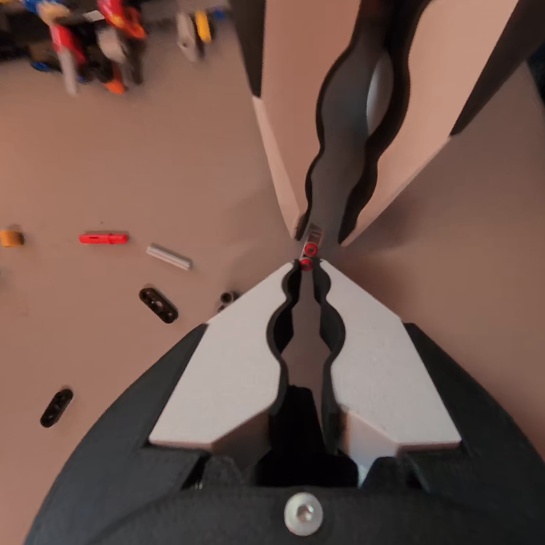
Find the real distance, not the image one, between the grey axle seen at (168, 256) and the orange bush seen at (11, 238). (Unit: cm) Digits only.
8.1
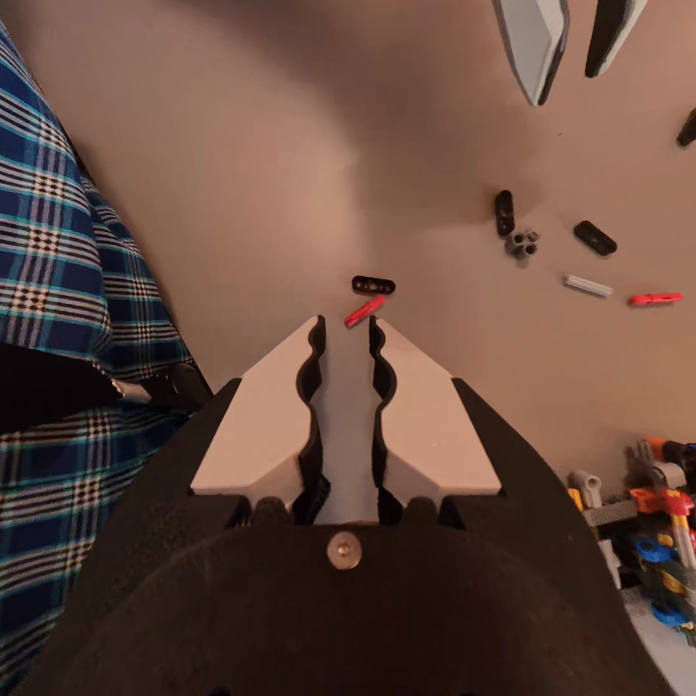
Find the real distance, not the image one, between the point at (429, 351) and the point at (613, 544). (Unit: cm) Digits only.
13.0
